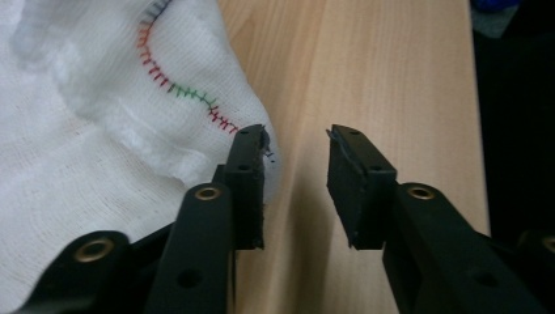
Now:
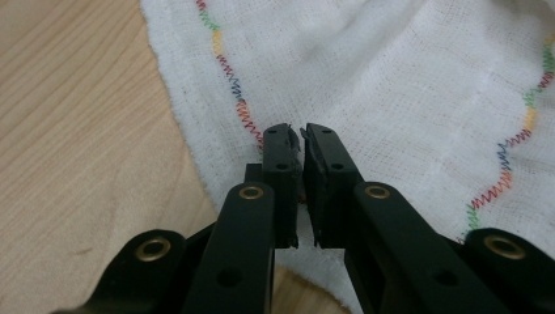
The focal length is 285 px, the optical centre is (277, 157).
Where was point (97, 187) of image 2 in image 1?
out of view
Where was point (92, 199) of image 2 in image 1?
out of view
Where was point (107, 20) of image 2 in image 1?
out of view
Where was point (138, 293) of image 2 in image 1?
on the gripper
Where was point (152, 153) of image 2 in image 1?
out of view
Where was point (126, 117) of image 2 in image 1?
out of view
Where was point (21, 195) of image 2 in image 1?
out of view
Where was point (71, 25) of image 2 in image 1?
out of view
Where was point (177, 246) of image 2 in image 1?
on the gripper
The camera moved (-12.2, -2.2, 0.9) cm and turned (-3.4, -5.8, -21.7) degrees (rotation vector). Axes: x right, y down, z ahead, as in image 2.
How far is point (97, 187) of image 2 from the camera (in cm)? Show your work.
Match in image 1: out of view, so can't triangulate
Depth by eye ≈ 10.7 cm
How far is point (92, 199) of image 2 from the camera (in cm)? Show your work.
Match in image 1: out of view, so can't triangulate
Depth by eye ≈ 10.6 cm
